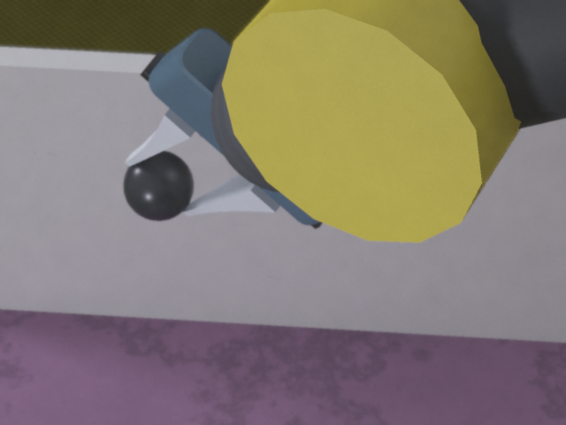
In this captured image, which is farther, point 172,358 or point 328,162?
point 172,358

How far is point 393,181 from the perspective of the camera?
20.98 inches

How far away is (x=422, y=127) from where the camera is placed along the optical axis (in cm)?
50.8

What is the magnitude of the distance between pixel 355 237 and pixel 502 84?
58.2cm

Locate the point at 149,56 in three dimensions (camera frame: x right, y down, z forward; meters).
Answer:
(-0.093, -0.108, 1.000)

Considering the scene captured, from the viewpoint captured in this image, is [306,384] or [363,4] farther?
[306,384]

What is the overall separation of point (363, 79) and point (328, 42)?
18mm

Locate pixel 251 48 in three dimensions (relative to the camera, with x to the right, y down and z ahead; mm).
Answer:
(-11, -59, 524)

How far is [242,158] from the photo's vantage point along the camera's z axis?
642 millimetres

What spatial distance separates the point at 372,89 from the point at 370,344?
0.67m

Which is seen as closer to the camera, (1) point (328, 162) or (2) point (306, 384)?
(1) point (328, 162)

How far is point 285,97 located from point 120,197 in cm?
55.7

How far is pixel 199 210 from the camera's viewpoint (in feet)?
2.60

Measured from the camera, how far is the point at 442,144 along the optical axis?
50.8cm

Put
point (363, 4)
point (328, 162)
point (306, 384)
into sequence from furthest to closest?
1. point (306, 384)
2. point (328, 162)
3. point (363, 4)

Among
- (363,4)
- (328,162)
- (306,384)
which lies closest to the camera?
(363,4)

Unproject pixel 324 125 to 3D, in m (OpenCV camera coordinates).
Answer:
(0.015, -0.032, 0.532)

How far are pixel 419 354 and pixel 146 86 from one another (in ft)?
1.06

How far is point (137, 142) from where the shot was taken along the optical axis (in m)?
1.03

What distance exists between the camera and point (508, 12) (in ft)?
1.64

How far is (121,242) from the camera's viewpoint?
111.0 centimetres

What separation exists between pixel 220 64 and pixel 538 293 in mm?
525

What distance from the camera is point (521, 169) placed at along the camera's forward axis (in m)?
1.03
